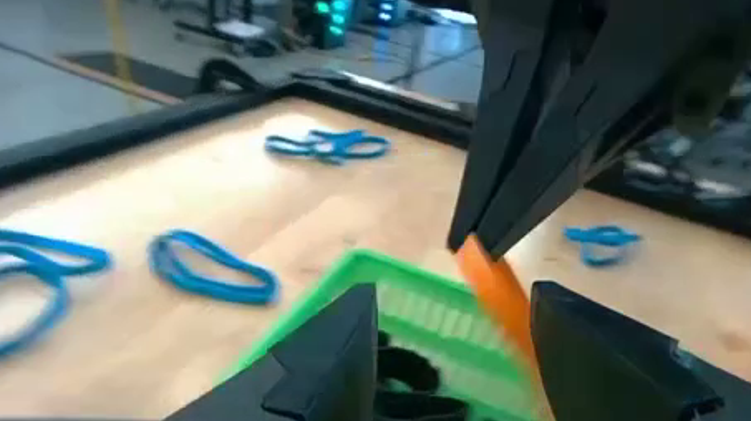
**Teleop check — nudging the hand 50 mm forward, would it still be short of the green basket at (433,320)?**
yes

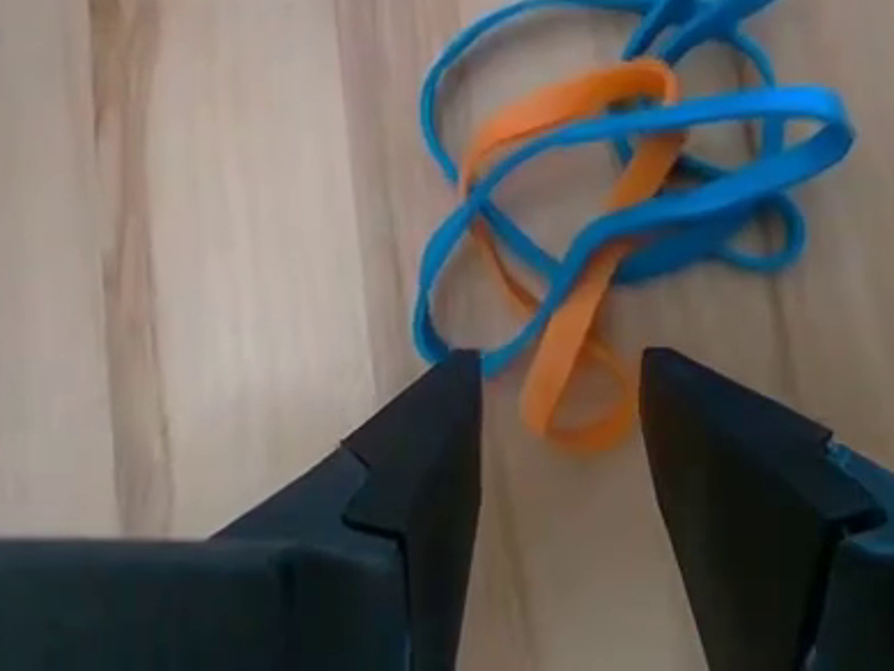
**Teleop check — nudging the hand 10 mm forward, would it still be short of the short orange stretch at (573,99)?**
yes

